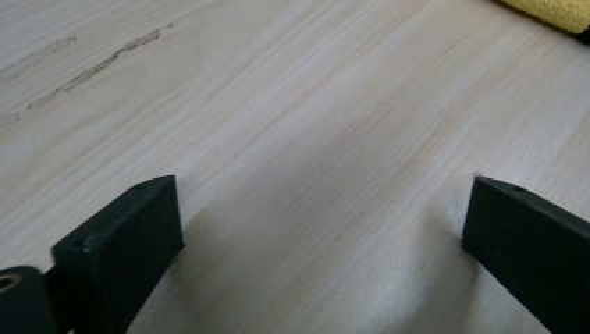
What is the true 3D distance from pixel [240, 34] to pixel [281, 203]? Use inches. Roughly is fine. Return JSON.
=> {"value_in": 3}
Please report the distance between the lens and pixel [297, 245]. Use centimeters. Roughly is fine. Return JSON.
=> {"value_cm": 10}
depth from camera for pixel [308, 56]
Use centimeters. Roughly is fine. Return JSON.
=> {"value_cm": 13}
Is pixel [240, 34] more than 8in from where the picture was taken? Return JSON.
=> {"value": false}
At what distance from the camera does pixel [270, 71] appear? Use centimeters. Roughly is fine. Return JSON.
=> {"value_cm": 13}
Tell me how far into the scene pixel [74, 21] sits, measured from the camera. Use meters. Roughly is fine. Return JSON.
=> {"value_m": 0.14}
